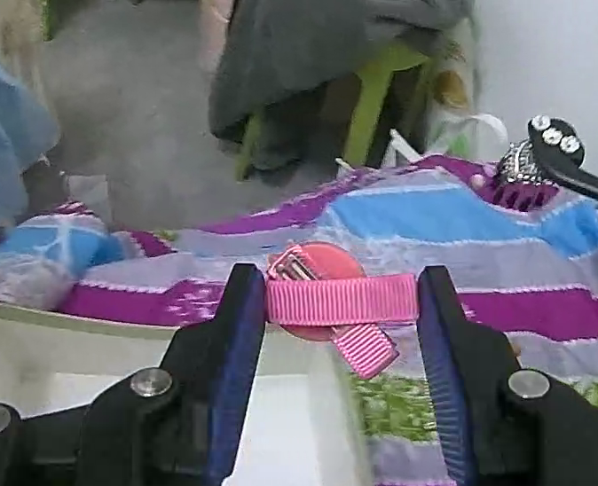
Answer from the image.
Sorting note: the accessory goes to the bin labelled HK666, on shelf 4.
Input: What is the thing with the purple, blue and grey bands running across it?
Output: It is a striped cloth spread out over the surface.
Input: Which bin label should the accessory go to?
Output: HK666
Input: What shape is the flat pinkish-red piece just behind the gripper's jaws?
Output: It is round, like a disc.
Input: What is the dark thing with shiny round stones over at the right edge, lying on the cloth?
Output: a decorated hair claw clip
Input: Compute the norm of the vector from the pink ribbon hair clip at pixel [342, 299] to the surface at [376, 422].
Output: Roughly 33.0 centimeters.
